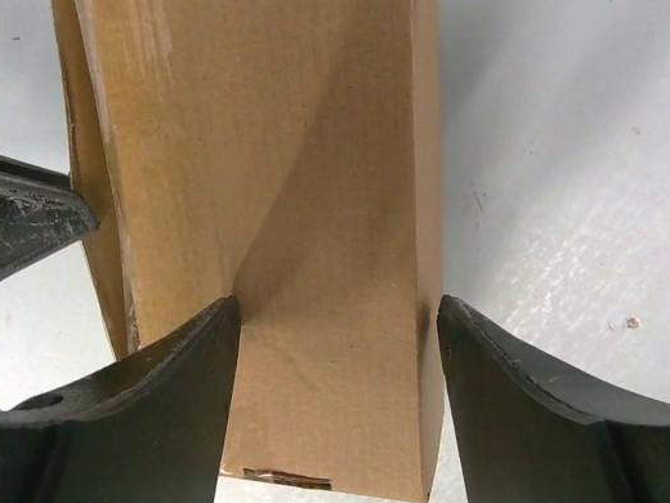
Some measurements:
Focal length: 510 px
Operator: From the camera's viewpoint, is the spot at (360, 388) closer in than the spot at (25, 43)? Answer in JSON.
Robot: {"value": true}
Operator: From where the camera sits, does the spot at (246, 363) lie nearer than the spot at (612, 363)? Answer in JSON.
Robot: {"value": true}
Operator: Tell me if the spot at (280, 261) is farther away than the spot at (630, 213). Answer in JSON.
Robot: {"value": false}
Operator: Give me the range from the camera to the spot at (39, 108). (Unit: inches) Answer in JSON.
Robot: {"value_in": 8.2}
